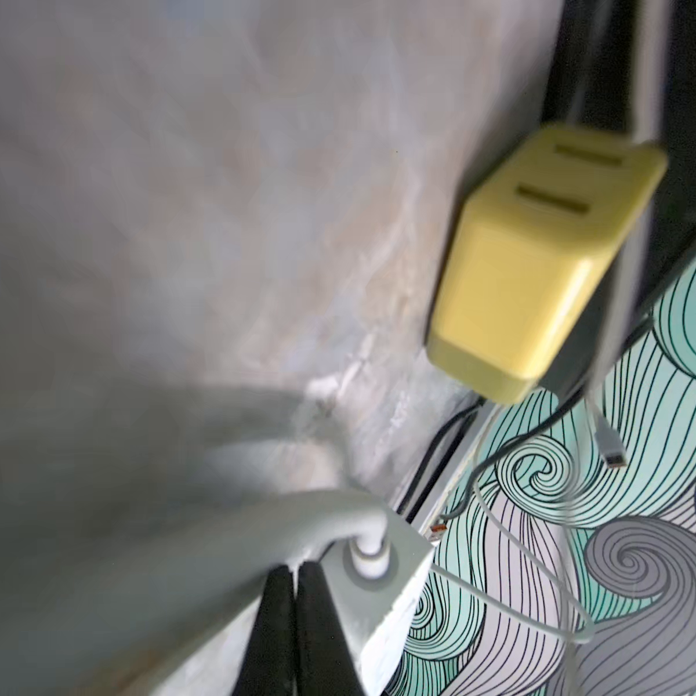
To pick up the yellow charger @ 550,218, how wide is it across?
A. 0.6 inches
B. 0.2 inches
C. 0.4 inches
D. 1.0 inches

D

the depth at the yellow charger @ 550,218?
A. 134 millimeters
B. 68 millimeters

B

